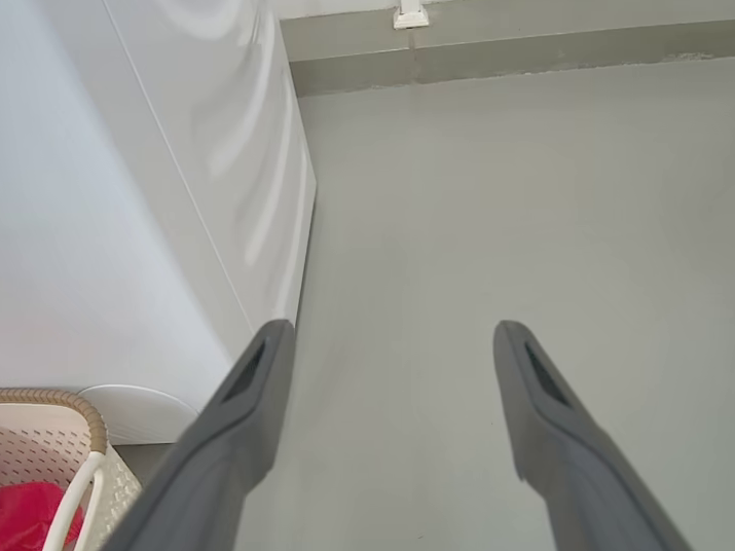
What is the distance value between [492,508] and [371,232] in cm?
44.5

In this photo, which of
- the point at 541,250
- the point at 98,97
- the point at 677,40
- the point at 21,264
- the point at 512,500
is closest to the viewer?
the point at 98,97

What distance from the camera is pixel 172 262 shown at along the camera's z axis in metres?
0.348

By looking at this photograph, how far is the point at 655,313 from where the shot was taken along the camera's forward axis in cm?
60.8

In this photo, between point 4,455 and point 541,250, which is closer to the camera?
point 4,455

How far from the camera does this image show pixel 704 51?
1.051 m

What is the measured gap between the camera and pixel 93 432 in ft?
1.325

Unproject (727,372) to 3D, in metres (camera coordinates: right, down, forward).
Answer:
(0.396, 0.107, 0.538)

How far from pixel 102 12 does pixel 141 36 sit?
1.57 inches

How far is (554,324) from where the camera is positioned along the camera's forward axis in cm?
61.5

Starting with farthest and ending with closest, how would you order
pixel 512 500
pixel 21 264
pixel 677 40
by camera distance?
pixel 677 40 → pixel 512 500 → pixel 21 264

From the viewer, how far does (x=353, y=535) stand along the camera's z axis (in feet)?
1.528

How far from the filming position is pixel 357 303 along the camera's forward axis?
682 mm

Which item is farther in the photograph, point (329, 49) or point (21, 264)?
point (329, 49)

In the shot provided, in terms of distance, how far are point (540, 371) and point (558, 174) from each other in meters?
0.816

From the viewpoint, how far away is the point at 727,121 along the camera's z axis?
0.895 meters

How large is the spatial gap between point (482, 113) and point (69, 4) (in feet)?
2.860

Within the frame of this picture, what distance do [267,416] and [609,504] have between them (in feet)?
0.182

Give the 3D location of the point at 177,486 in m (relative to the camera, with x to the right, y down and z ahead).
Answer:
(-0.027, 0.029, 0.069)

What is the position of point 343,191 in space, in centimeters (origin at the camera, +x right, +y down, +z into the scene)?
(-4.2, -14.3, 87.5)

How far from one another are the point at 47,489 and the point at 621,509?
0.570m

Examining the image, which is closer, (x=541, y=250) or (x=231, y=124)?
(x=231, y=124)

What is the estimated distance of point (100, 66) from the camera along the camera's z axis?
275 millimetres
